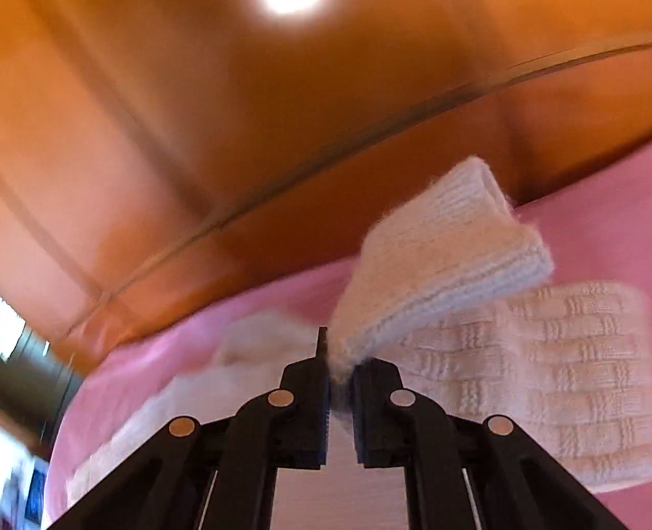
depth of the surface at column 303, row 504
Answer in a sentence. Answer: In this image, the depth of the surface at column 303, row 504 is roughly 0.199 m.
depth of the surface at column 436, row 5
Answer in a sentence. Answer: In this image, the depth of the surface at column 436, row 5 is roughly 0.231 m.
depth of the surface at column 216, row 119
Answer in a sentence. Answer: In this image, the depth of the surface at column 216, row 119 is roughly 0.334 m.
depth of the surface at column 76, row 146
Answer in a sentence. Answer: In this image, the depth of the surface at column 76, row 146 is roughly 0.340 m.
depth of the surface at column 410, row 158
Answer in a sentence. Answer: In this image, the depth of the surface at column 410, row 158 is roughly 0.356 m.
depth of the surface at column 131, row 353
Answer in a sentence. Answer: In this image, the depth of the surface at column 131, row 353 is roughly 0.583 m.
